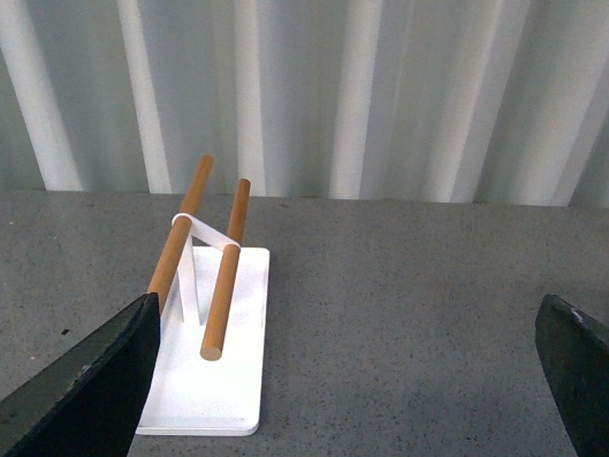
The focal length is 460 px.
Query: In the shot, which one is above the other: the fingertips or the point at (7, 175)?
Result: the point at (7, 175)
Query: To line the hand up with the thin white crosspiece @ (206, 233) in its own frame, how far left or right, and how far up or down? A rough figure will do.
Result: 4 inches left, 6 inches down
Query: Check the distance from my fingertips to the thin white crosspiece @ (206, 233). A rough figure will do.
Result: 12 inches
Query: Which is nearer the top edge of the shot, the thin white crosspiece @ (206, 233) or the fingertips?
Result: the thin white crosspiece @ (206, 233)
